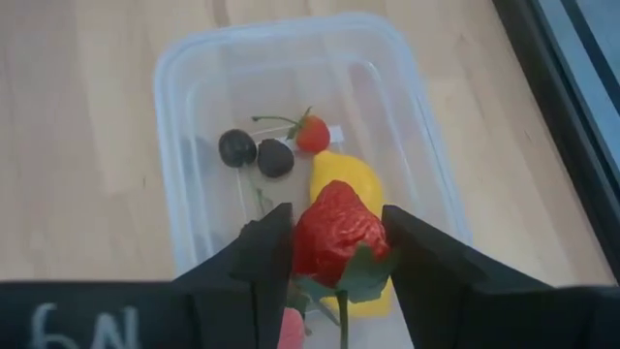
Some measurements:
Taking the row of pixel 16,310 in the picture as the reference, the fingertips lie above it.
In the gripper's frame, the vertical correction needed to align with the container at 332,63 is 49 mm up.
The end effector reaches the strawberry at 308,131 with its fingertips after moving 11 mm left, 7 mm up and 110 mm forward.
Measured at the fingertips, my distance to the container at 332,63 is 175 mm.
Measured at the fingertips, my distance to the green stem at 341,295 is 24 mm.
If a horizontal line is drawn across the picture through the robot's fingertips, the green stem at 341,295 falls below it.
